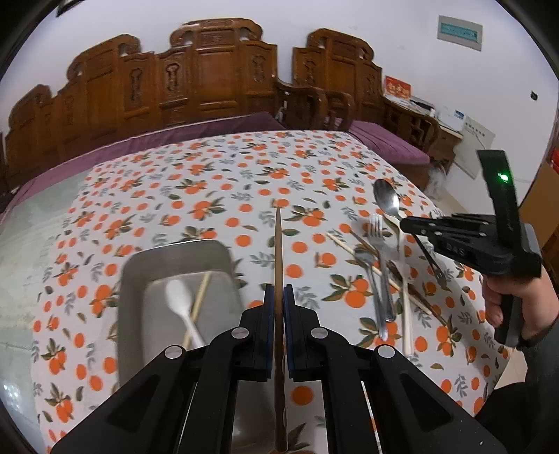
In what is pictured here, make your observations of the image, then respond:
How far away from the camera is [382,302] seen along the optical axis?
0.238 m

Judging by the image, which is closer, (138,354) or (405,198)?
(138,354)

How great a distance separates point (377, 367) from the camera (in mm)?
60

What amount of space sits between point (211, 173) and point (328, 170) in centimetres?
25.3

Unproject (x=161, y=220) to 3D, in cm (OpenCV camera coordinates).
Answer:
(-18.8, -2.8, 30.7)

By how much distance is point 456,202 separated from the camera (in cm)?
131.7

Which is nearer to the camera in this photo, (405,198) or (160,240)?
(160,240)

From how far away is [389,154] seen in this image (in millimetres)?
855

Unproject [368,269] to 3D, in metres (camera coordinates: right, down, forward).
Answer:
(0.123, 0.044, 0.274)

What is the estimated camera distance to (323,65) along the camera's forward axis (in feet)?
3.337

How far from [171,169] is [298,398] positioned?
18.78 inches

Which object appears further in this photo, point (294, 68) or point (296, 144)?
point (294, 68)

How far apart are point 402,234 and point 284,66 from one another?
1258 mm

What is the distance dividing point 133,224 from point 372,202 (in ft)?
1.429

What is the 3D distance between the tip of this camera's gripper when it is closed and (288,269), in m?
0.138

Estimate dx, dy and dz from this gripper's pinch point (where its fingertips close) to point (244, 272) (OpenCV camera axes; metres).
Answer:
(-0.043, 0.008, 0.127)

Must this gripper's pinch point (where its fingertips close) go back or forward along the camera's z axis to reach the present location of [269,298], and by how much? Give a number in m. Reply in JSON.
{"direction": "back", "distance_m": 0.023}

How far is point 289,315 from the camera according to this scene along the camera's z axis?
0.094 metres

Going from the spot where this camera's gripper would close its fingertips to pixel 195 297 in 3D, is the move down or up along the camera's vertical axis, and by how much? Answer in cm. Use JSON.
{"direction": "down", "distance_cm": 3.4}

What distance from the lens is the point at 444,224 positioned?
198 millimetres

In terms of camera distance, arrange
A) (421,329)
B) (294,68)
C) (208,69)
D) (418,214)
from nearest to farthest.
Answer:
(421,329) → (418,214) → (208,69) → (294,68)

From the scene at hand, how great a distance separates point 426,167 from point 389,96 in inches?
28.18

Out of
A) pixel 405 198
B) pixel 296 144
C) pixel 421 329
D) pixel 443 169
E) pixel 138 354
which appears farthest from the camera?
pixel 443 169

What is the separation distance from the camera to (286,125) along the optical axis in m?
0.967

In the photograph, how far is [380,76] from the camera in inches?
44.07

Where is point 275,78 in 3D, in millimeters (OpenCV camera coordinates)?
(-24, -930, 1000)

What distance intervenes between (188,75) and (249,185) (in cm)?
101.2
